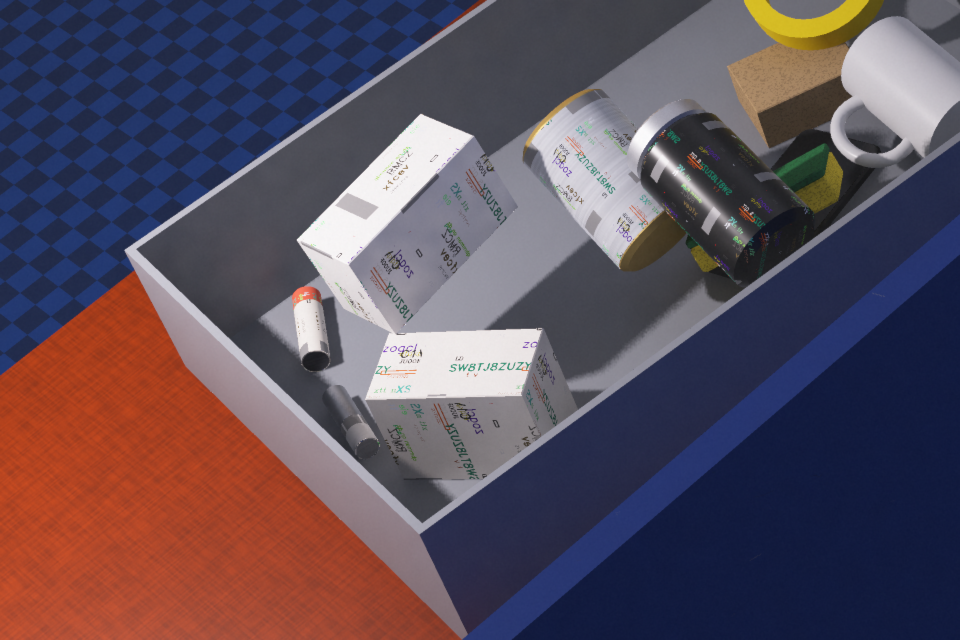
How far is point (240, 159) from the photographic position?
3.78 m

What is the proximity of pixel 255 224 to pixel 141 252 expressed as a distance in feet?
0.30

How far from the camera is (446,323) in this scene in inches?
96.99

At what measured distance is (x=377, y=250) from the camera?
2313 millimetres

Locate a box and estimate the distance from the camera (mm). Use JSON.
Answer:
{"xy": [408, 223], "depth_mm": 2323}

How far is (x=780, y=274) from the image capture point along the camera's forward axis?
87.56 inches

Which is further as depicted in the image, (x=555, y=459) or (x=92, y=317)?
(x=92, y=317)

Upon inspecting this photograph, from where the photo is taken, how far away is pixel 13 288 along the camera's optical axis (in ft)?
12.30

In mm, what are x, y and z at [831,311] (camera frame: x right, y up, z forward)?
(229, 6, 2266)

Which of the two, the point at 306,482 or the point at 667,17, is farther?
the point at 667,17

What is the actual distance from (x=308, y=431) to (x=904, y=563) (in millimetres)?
603

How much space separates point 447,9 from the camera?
12.656 ft

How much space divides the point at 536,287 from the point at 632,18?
0.824ft

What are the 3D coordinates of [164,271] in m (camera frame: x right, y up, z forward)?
(-0.223, 0.034, 2.463)

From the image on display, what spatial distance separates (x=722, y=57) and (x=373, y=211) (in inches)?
14.67

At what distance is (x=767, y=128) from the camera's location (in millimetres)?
2475

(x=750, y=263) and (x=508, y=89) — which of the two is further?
(x=508, y=89)

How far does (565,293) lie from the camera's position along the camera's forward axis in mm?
2447
